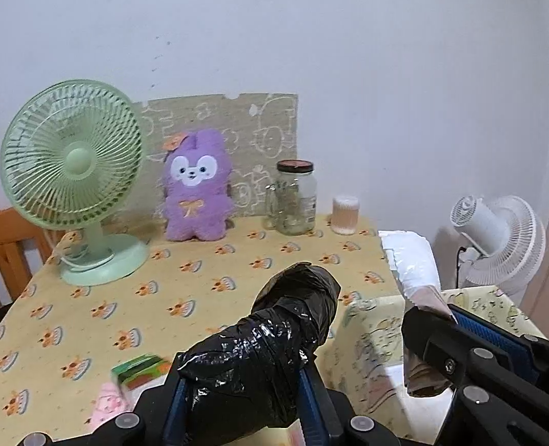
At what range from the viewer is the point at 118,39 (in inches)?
20.39

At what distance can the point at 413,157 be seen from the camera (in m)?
0.746

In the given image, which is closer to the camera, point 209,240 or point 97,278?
point 97,278

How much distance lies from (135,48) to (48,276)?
48.3cm

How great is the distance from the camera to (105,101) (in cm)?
35.9

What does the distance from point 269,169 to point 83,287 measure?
1.470 ft

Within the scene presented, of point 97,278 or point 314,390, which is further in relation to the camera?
point 97,278

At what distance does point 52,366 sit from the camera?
0.898 feet

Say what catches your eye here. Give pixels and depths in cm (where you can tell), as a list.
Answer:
- white floor fan [494,240]: 64.6 cm
- small cup [346,215]: 62.7 cm
- purple plush toy [195,191]: 56.9 cm
- green desk fan [74,179]: 34.8 cm
- glass jar [292,199]
- green packet [141,368]: 24.5 cm

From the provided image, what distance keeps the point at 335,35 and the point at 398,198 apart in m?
0.428

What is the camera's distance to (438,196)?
800 millimetres

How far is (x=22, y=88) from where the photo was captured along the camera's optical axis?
0.488m

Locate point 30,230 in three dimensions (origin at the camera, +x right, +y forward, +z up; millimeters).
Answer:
(-564, 579, 8)

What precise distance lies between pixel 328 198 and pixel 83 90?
0.562 m

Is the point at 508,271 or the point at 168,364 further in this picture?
the point at 508,271

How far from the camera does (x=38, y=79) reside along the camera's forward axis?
49.4 centimetres

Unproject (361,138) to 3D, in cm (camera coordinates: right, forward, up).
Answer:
(20.3, 70.5, 20.2)

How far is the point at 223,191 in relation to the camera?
0.602 metres
